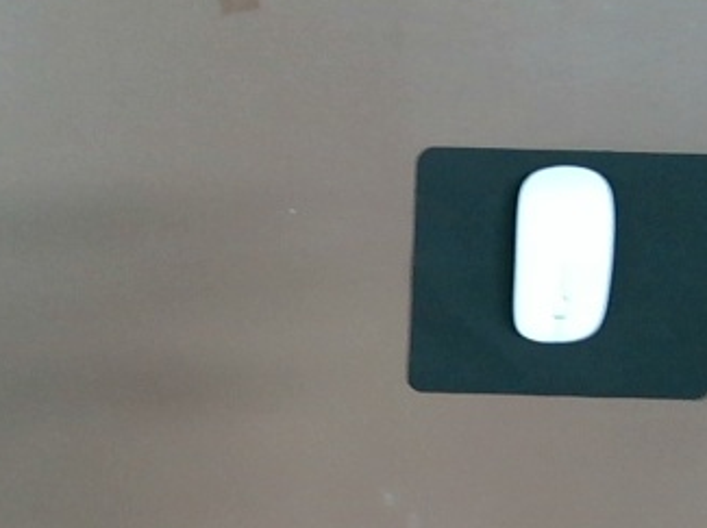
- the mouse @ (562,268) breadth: 6.0 cm.
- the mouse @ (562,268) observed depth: 53.5 cm.
